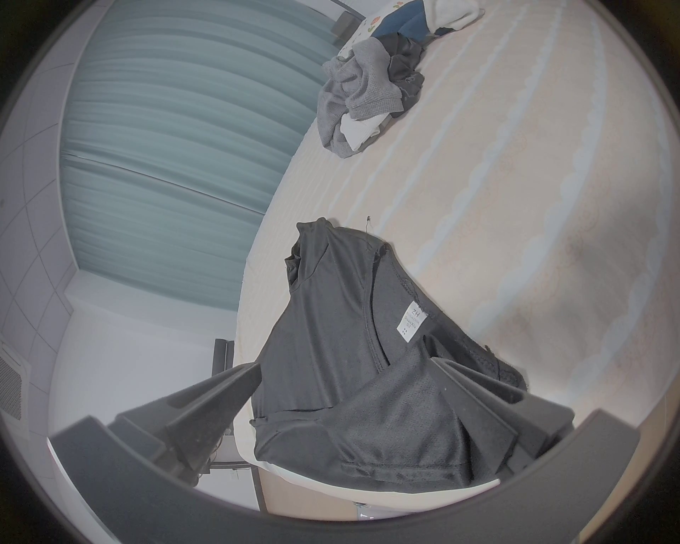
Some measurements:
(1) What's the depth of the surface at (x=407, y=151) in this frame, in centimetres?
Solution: 21 centimetres
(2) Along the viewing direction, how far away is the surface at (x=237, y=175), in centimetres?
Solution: 129 centimetres
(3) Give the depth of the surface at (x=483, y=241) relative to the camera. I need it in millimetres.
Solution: 119 millimetres
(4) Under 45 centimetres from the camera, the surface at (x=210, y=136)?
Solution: no
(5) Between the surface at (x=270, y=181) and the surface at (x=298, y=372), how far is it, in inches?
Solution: 61 inches
